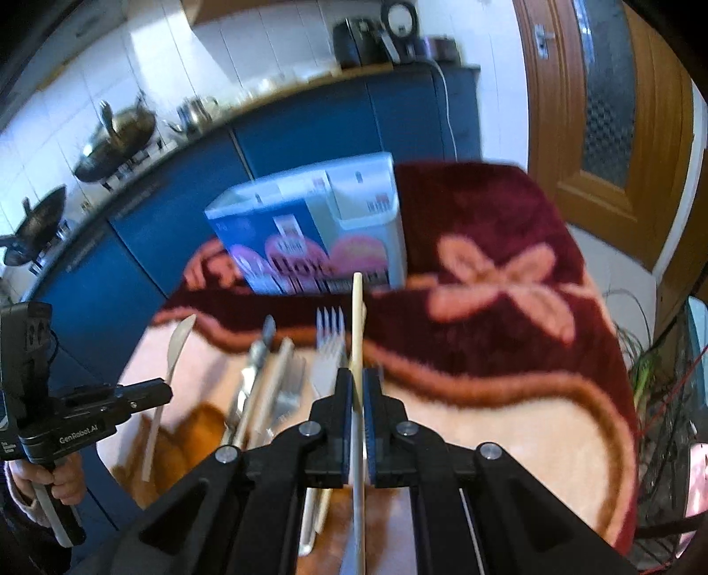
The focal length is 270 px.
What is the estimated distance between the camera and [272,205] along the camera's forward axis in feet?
0.651

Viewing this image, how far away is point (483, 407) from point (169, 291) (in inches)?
30.03

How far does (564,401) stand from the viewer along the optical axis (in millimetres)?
146

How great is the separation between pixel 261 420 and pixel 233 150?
0.650 metres

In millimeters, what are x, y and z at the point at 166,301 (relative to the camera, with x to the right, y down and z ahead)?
(-301, -8, 358)

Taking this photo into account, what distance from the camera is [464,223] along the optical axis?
30.1 cm

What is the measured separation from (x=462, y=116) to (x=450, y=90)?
168 mm

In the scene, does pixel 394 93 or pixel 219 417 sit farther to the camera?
pixel 394 93

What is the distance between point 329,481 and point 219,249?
42.9 centimetres

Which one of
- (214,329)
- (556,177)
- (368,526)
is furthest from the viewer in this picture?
(556,177)

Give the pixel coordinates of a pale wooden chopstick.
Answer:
[357,319]

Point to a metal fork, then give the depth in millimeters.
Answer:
(330, 350), 214 millimeters

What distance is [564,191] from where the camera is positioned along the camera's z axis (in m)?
0.975

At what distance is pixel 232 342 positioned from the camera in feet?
0.861

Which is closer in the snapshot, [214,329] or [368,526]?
[368,526]

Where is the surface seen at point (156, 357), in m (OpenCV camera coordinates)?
(-0.260, 0.066, 0.282)

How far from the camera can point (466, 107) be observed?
0.986 metres

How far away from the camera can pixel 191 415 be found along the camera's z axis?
0.711ft

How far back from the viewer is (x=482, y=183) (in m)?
0.356

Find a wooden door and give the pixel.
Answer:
(611,111)
